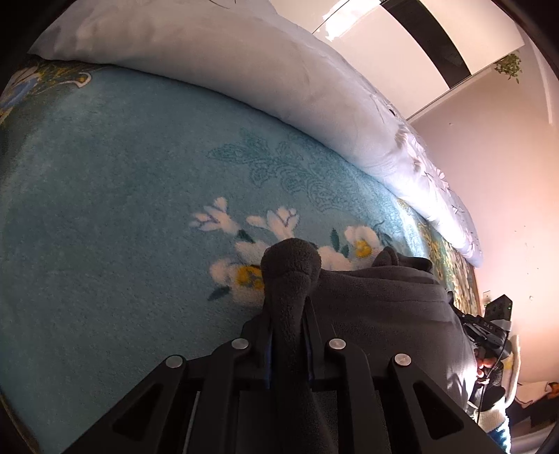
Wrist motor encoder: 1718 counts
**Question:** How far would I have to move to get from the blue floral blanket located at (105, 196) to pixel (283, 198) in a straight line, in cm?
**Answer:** 14 cm

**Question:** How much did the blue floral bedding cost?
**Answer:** The photo doesn't show a price, so I can't tell what it cost.

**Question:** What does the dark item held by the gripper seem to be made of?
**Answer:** It seems to be made of soft fabric.

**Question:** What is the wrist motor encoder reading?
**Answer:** 1718 counts

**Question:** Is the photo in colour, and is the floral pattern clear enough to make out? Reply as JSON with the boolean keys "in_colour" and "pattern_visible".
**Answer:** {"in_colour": true, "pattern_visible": true}

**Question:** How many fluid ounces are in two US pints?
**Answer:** 32 US fluid ounces

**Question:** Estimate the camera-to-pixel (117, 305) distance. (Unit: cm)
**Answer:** 9 cm

